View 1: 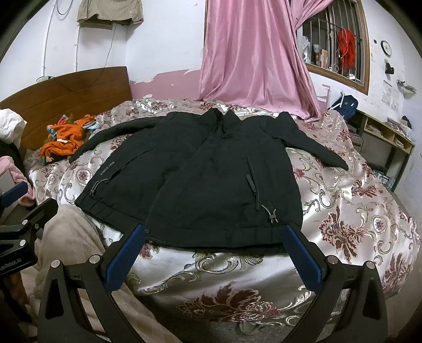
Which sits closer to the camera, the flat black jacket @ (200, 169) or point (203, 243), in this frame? point (203, 243)
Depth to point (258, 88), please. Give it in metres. around 1.241 metres
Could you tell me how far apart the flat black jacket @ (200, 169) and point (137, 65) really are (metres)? around 1.695 metres
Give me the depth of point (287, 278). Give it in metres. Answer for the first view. around 0.201 metres
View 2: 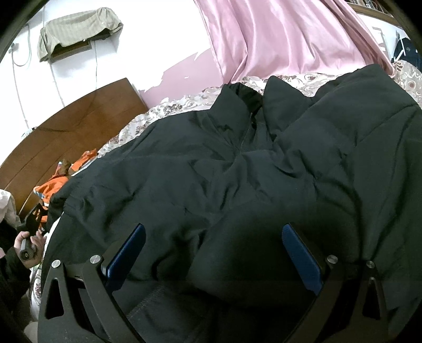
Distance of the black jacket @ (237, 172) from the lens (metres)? around 0.197 metres
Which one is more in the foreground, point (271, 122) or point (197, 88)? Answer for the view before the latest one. point (271, 122)
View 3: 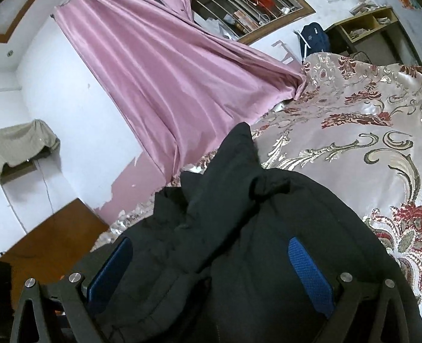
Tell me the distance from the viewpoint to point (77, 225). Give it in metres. around 1.164 metres
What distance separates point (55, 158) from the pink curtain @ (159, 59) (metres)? around 1.374 metres
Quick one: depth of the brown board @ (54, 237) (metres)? around 0.902 metres
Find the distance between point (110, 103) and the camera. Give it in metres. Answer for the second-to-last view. around 1.006 metres
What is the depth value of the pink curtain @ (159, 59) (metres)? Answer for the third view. around 1.073 metres
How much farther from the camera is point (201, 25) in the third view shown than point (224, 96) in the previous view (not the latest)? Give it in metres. 0.780 metres
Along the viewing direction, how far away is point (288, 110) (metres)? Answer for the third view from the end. around 1.210 metres
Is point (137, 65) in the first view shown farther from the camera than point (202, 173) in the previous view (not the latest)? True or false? true
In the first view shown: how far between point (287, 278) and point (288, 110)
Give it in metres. around 1.369 metres
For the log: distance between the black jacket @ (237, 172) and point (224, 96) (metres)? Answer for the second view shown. around 0.173 metres
